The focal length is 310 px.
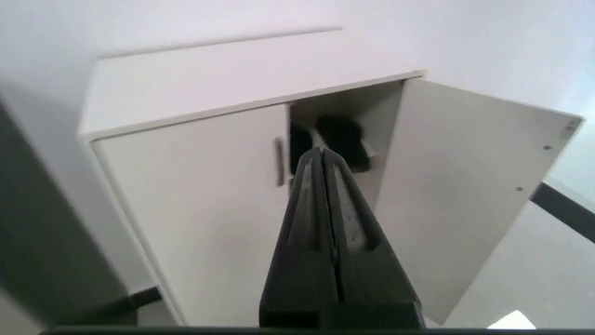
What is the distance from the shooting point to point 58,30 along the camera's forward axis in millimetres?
493

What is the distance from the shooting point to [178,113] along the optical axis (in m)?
0.367

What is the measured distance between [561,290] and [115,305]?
1.336 meters

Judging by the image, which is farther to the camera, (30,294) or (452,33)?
(452,33)

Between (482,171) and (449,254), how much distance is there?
0.664 feet

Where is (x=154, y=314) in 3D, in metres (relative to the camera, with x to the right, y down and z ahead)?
(-0.421, 0.436, 0.929)

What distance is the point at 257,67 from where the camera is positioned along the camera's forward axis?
1.561 feet

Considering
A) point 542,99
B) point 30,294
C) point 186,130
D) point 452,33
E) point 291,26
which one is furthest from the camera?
point 542,99

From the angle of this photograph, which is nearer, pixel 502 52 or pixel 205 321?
pixel 205 321

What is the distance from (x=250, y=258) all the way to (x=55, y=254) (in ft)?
1.149

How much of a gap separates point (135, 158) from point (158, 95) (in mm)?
90

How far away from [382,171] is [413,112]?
0.523 ft

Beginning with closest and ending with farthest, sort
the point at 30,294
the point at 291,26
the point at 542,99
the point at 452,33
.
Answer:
the point at 30,294 → the point at 291,26 → the point at 452,33 → the point at 542,99

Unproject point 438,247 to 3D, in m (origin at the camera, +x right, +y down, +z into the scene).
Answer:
(0.290, 0.158, 0.622)

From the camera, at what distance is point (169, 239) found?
18.76 inches

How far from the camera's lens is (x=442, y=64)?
853 mm

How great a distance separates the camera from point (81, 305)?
1.984 ft

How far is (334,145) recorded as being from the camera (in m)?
0.656

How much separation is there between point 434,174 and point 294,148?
0.265 metres

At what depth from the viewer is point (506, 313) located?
0.976 m

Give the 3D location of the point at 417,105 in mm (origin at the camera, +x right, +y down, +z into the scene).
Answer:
(202, -106, 508)

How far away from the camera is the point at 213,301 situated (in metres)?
0.617

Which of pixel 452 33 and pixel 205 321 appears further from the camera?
pixel 452 33
